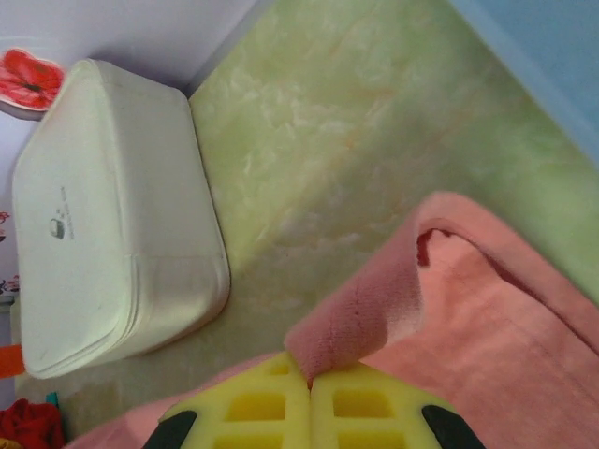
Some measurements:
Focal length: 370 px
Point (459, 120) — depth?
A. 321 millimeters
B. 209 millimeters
B
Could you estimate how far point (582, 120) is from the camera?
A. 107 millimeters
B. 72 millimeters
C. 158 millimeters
A
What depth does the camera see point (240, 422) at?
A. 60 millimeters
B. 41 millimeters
A
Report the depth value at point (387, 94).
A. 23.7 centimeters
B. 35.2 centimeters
A
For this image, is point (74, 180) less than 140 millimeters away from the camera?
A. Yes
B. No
B
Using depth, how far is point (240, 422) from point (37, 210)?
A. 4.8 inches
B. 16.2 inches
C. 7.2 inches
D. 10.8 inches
B
